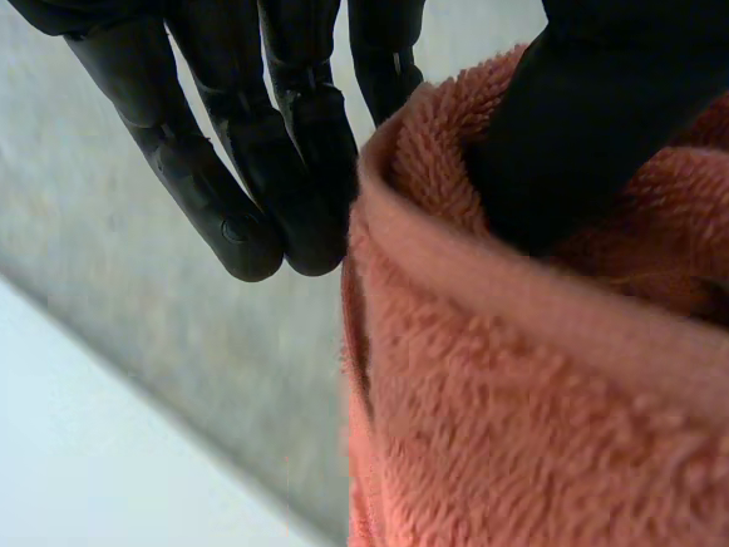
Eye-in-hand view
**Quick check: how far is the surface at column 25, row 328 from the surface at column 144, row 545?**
25.4 cm

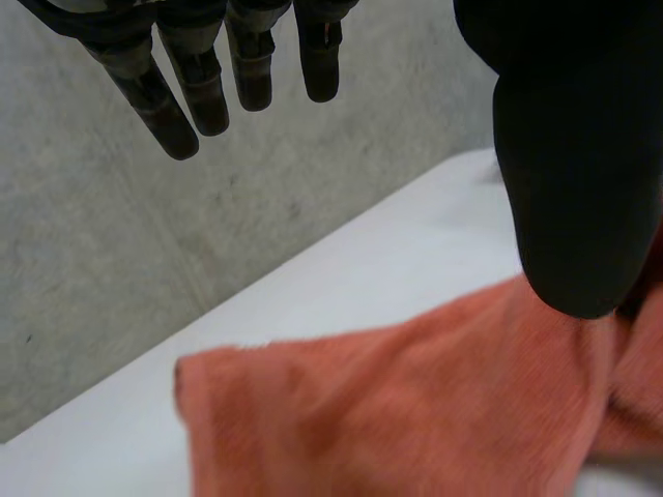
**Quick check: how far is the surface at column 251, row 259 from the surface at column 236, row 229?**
5.6 cm

